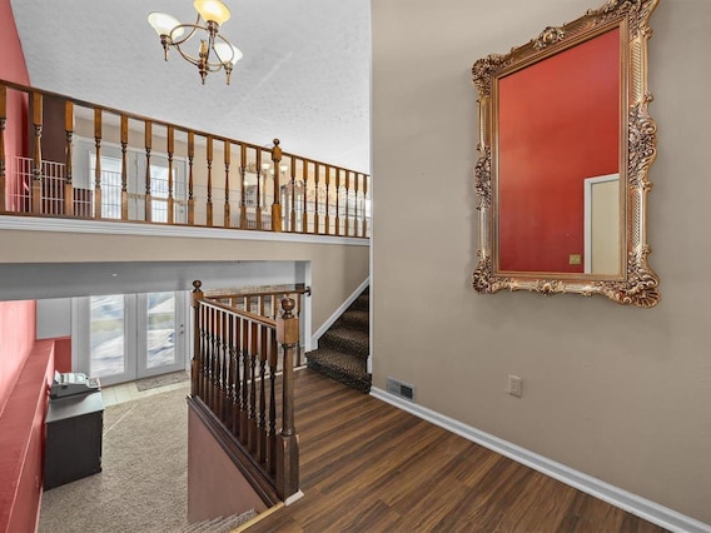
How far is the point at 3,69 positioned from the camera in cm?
300

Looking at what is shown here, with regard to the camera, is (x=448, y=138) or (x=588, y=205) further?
(x=448, y=138)

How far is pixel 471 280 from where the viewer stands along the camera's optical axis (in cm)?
211

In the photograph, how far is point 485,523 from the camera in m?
1.47

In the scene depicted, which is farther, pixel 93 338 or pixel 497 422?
pixel 93 338

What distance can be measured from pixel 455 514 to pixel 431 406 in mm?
843

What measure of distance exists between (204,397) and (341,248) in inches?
86.3

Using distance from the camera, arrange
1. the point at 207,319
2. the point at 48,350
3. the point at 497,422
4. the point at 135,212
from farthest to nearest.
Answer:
the point at 135,212 > the point at 48,350 > the point at 207,319 > the point at 497,422

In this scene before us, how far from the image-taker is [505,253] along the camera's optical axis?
6.29 feet

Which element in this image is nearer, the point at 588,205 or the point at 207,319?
the point at 588,205

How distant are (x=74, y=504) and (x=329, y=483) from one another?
135 inches

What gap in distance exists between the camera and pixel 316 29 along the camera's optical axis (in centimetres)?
342

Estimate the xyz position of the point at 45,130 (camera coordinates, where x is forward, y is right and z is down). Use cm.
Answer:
(517, -475, -209)

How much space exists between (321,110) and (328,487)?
16.8ft

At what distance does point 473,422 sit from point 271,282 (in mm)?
2594

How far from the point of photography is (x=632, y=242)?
1441 millimetres

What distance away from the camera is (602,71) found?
152cm

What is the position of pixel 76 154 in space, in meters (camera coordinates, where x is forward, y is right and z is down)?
(5.49, -4.55, -1.84)

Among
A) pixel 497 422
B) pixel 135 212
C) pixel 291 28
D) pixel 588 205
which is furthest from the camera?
pixel 135 212

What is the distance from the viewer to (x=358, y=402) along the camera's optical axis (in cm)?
267

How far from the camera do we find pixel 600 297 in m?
1.59

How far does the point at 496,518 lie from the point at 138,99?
250 inches

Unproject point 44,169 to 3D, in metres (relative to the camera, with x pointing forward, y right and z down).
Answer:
(4.89, -4.52, -1.41)
